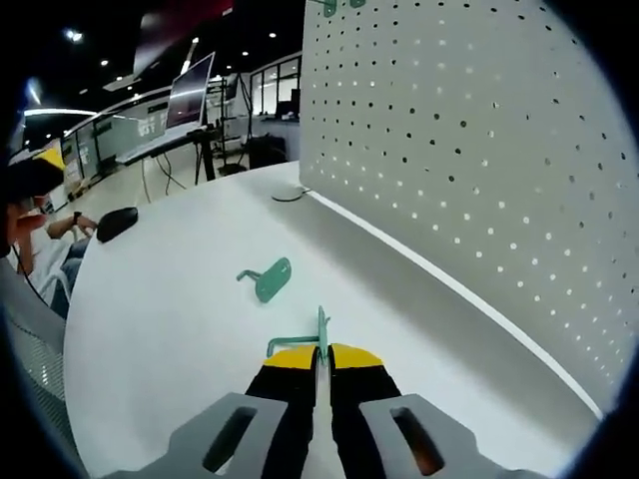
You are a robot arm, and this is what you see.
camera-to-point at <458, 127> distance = 127 mm
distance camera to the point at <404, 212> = 209 mm
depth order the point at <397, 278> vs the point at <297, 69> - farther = the point at <297, 69>
